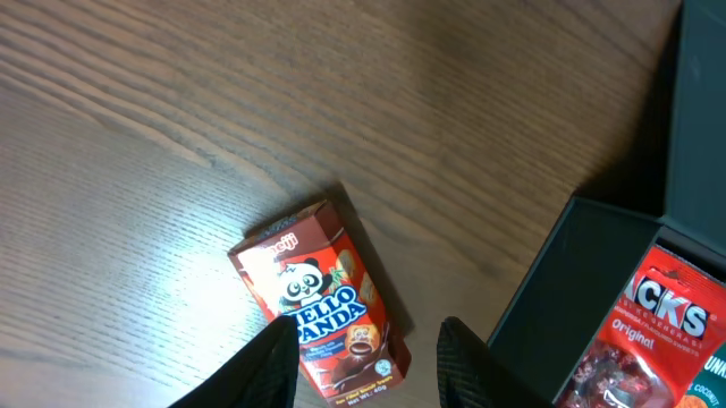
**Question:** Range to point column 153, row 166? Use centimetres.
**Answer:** 25.7 cm.

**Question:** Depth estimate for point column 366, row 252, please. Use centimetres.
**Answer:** 28.6 cm.

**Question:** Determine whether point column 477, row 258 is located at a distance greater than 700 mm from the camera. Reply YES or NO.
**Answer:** NO.

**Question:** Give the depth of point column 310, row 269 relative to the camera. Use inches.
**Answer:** 9.5 in.

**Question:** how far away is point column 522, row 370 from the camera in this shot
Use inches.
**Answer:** 10.6 in.

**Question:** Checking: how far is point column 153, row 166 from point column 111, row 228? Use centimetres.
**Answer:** 5.6 cm.

